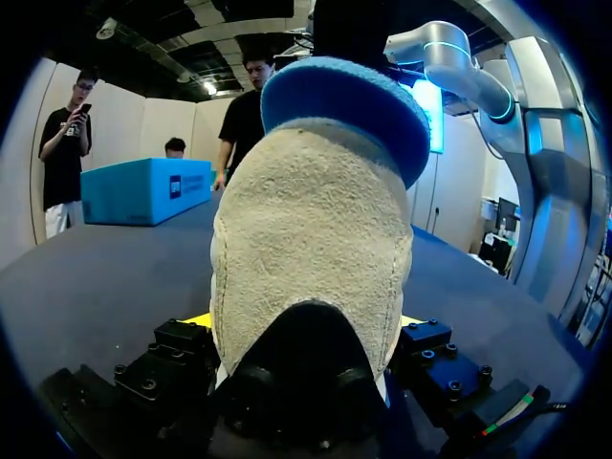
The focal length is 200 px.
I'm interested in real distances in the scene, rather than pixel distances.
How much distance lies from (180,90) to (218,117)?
218.1 centimetres

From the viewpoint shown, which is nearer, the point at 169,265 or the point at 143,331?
the point at 143,331

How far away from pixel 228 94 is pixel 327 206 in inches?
177.55

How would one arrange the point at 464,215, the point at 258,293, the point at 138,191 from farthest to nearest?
the point at 464,215 → the point at 138,191 → the point at 258,293

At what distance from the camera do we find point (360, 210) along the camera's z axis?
63 mm

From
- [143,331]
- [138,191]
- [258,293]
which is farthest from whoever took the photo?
[138,191]

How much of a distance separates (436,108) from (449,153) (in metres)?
1.05

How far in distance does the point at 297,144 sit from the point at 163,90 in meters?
4.71

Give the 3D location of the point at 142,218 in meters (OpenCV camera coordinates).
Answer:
(-0.336, -0.032, 0.321)

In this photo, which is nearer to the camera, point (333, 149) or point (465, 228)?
point (333, 149)

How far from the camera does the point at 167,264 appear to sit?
0.21 m

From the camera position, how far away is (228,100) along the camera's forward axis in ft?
6.86

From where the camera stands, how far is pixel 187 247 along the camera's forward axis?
262 mm

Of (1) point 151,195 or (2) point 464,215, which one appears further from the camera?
(2) point 464,215

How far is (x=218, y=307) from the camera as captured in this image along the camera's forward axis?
6.3 cm

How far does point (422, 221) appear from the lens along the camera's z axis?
2.16m

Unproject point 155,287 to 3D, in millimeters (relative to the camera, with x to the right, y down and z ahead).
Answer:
(-150, 54, 158)

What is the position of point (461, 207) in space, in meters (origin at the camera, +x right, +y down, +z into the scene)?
(2.032, -0.337, 2.026)

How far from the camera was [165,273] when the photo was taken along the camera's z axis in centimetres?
18.7

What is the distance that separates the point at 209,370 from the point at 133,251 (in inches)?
10.30

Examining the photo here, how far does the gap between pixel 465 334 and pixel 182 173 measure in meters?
0.60

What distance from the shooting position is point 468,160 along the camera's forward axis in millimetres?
1831

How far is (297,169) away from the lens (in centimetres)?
6.2
